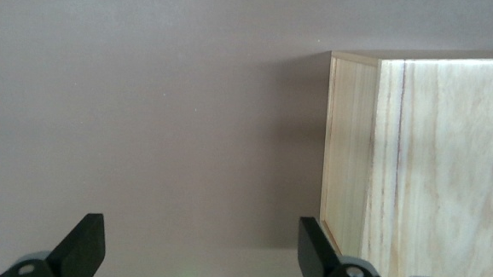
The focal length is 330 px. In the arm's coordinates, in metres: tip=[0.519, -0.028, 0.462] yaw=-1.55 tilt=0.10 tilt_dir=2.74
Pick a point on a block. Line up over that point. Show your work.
Block: at (406, 201)
Spot straight below the gripper: (227, 98)
Offset right in the picture ≈ 0.240 m
Offset up in the picture ≈ -0.110 m
Picture right, in the arm's axes = (cos(yaw), sin(yaw)) = (cos(-1.55), sin(-1.55)) = (0.021, -1.000)
Picture up, in the arm's axes = (-sin(yaw), cos(yaw)) = (1.000, 0.021)
Move = offset right × picture right + offset up × picture up = 0.240 × (0.021, -1.000) + (-0.110) × (1.000, 0.021) = (-0.105, -0.242) m
Target = tip + move = (0.519, -0.028) + (-0.105, -0.242) = (0.414, -0.270) m
Length of the move = √((-0.105)² + (-0.242)²) = 0.264 m
Already lined up (within 0.02 m)? 0.264 ≥ 0.02, so no
